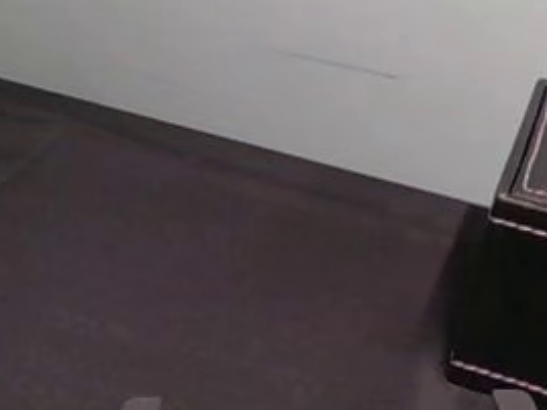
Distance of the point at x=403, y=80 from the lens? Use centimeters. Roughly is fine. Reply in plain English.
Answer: From where the picture was taken, the point at x=403, y=80 is about 73 centimeters away.
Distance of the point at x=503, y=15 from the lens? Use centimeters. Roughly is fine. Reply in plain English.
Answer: From where the picture was taken, the point at x=503, y=15 is about 67 centimeters away.
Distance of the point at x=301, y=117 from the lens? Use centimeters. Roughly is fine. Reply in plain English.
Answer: From where the picture was taken, the point at x=301, y=117 is about 80 centimeters away.
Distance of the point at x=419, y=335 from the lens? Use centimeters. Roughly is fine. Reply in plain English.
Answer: From where the picture was taken, the point at x=419, y=335 is about 37 centimeters away.
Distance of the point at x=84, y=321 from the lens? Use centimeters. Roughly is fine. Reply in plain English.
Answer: From where the picture was taken, the point at x=84, y=321 is about 36 centimeters away.
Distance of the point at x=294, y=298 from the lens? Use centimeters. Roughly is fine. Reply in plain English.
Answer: From where the picture was taken, the point at x=294, y=298 is about 39 centimeters away.
